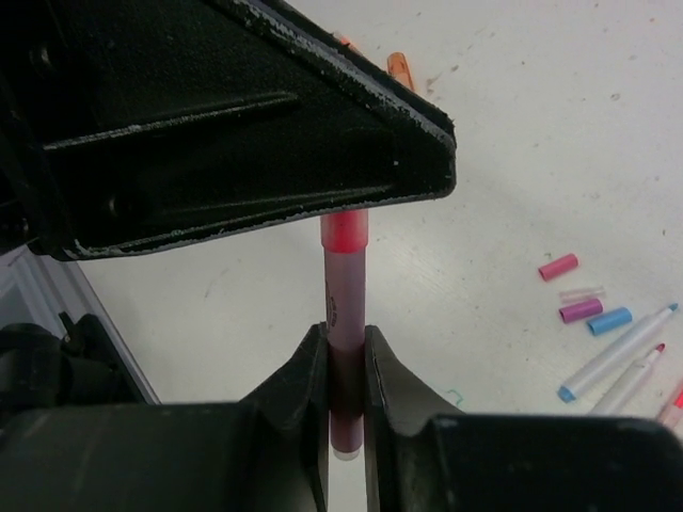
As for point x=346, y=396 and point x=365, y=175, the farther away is point x=346, y=396.
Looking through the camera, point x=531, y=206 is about 38.4 cm away.
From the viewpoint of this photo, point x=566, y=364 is 33.4 cm away.
